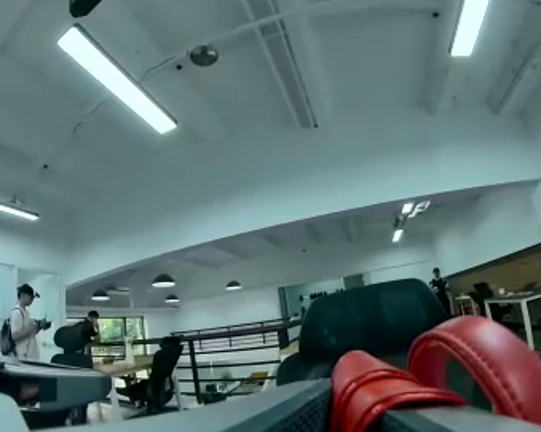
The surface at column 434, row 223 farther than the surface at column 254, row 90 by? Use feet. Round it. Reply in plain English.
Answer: The depth of the surface at column 434, row 223 minus the depth of the surface at column 254, row 90 comes out to 4 feet.
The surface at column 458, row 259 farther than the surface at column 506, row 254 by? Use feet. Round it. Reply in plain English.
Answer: The depth of the surface at column 458, row 259 minus the depth of the surface at column 506, row 254 comes out to 3 feet.
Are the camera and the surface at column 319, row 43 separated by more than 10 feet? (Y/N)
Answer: N
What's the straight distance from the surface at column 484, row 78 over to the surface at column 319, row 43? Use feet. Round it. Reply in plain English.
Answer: The real-world distance between the surface at column 484, row 78 and the surface at column 319, row 43 is approximately 7 feet.
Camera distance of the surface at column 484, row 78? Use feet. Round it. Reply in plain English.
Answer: Along the camera's viewing axis, the surface at column 484, row 78 is 7 feet out.
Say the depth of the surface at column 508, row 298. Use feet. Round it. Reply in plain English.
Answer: The range from the camera to the surface at column 508, row 298 is 7 feet.
